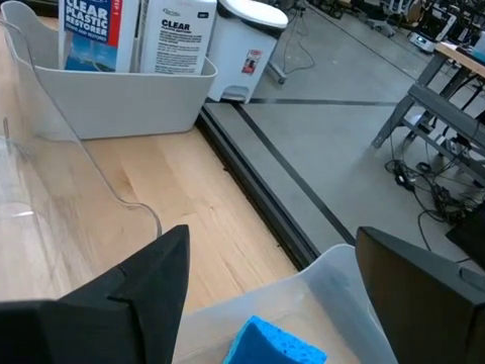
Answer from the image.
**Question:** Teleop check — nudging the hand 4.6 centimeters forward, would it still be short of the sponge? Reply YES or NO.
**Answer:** YES

